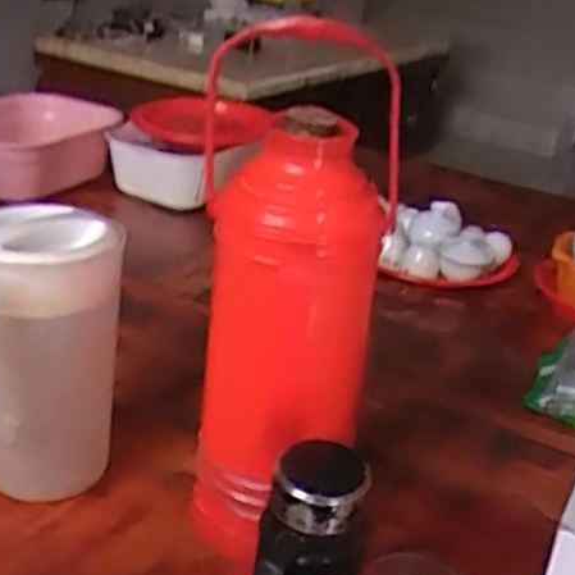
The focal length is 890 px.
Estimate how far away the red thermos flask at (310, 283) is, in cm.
66.9
